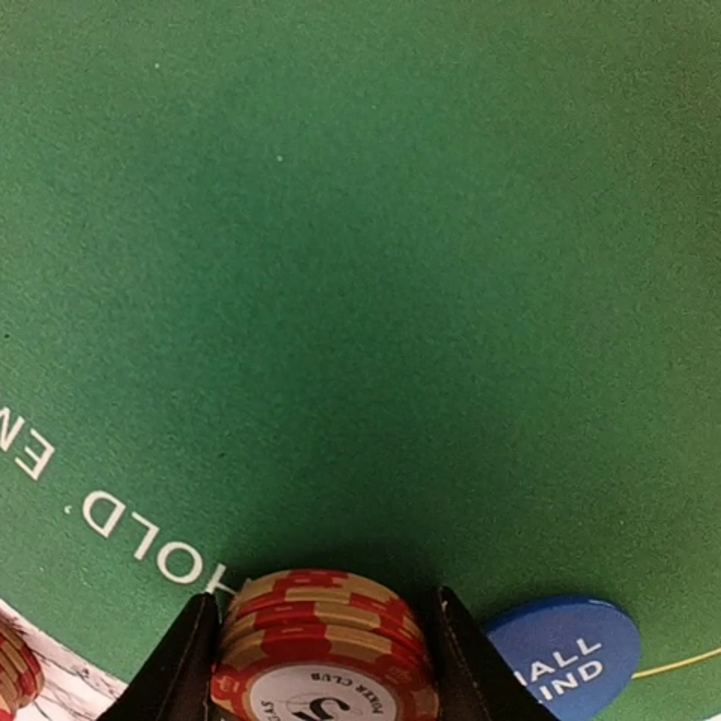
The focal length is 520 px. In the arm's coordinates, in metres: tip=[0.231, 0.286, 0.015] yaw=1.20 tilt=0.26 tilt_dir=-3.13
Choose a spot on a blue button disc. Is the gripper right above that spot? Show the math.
Blue button disc: pixel (573, 646)
Where the gripper would land: (320, 619)
Gap right in the image ≈ 0.054 m
Gap up in the image ≈ -0.010 m
Image right, in the arm's axes = (cos(yaw), sin(yaw)) = (cos(1.20), sin(1.20)) = (0.362, 0.932)
Image up, in the arm's axes = (-sin(yaw), cos(yaw)) = (-0.932, 0.362)
Move = gap right · image right + gap up · image up = 0.054 · (0.362, 0.932) + (-0.010) · (-0.932, 0.362) = (0.029, 0.047) m
Goal = tip + move = (0.231, 0.286) + (0.029, 0.047) = (0.260, 0.333) m
Length of the move = √(0.029² + 0.047²) = 0.055 m
Lined up (within 0.02 m)? 0.055 ≥ 0.02, so no
